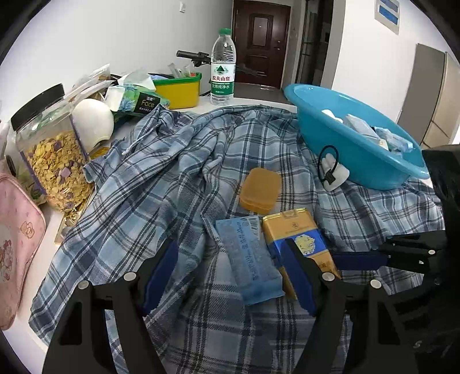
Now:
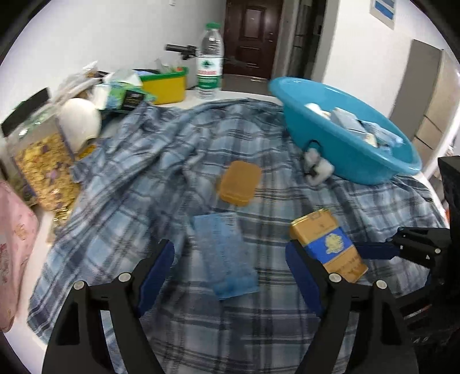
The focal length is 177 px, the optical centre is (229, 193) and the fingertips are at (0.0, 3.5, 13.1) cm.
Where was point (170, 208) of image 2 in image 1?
[189, 211]
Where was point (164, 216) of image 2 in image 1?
[182, 219]
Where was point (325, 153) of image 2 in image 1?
[341, 159]
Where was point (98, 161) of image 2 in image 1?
[111, 162]
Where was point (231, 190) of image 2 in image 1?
[252, 194]
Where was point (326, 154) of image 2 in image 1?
[341, 160]
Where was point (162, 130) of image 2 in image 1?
[178, 134]
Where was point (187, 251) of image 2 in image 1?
[207, 255]
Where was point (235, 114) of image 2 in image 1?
[251, 120]
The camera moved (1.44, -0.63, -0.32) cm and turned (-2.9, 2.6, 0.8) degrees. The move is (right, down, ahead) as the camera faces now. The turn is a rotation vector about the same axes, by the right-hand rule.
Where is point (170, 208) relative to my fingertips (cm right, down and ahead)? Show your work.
Match in image 1: (189, 211)
Lens distortion: too large to triangulate
Depth: about 18.4 cm
Right of the camera: about -6.5 cm
Down from the camera: about 1.6 cm
Offset = (right, down, depth) - fingertips = (-6.5, 1.6, 18.4) - (0.0, 3.5, 13.1) = (-6.5, -1.9, 5.3) cm
Between the fingers? no
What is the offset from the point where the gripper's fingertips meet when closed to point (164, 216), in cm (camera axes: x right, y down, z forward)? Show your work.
Match in image 1: (182, 219)
Lens distortion: too large to triangulate
Depth: about 18.0 cm
Right of the camera: about -7.1 cm
Down from the camera: about 2.5 cm
Offset = (right, down, depth) - fingertips = (-7.1, 2.5, 18.0) - (0.0, 3.5, 13.1) = (-7.1, -1.0, 4.9) cm
Between the fingers? no
